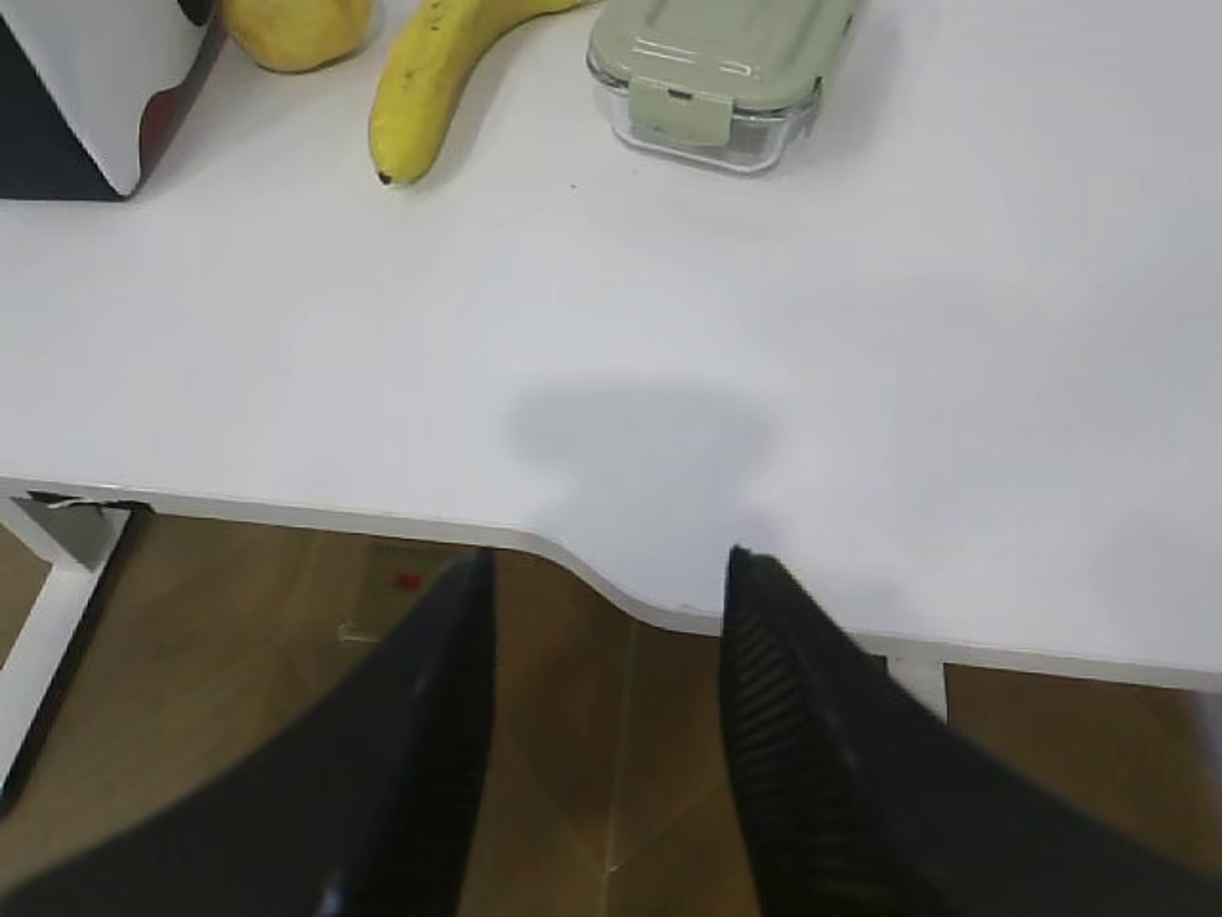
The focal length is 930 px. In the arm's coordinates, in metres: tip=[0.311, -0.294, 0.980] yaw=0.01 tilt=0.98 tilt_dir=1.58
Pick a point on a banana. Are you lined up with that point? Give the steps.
Banana: at (447, 37)
Where the gripper would land if it went straight down: (599, 839)
Gap right in the picture ~ -0.067 m
Gap up in the picture ~ 0.345 m
Picture right, in the arm's axes = (cos(yaw), sin(yaw)) = (cos(0.01), sin(0.01)) = (1.000, 0.010)
Picture up, in the arm's axes = (-sin(yaw), cos(yaw)) = (-0.010, 1.000)
Move = gap right * picture right + gap up * picture up = -0.067 * (1.000, 0.010) + 0.345 * (-0.010, 1.000) = (-0.070, 0.344) m
Target = tip + move = (0.311, -0.294) + (-0.070, 0.344) = (0.241, 0.050) m
Length of the move = sqrt((-0.070)**2 + 0.344**2) = 0.351 m
Lined up (within 0.02 m)? 0.351 >= 0.02, so no
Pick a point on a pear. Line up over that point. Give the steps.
Pear: at (291, 37)
Where the gripper would land if it went straight down: (599, 839)
Gap right in the picture ~ -0.144 m
Gap up in the picture ~ 0.360 m
Picture right, in the arm's axes = (cos(yaw), sin(yaw)) = (cos(0.01), sin(0.01)) = (1.000, 0.010)
Picture up, in the arm's axes = (-sin(yaw), cos(yaw)) = (-0.010, 1.000)
Move = gap right * picture right + gap up * picture up = -0.144 * (1.000, 0.010) + 0.360 * (-0.010, 1.000) = (-0.148, 0.359) m
Target = tip + move = (0.311, -0.294) + (-0.148, 0.359) = (0.163, 0.065) m
Length of the move = sqrt((-0.148)**2 + 0.359**2) = 0.388 m
Already lined up (within 0.02 m)? 0.388 >= 0.02, so no
